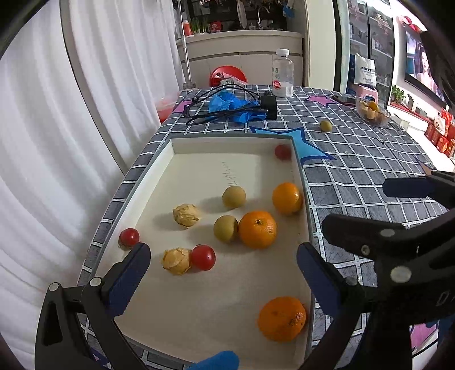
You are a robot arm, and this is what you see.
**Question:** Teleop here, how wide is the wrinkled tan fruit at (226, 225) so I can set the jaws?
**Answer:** about 2.4 cm

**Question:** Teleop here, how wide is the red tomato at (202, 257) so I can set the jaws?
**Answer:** about 2.4 cm

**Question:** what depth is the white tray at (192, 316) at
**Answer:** about 13.2 cm

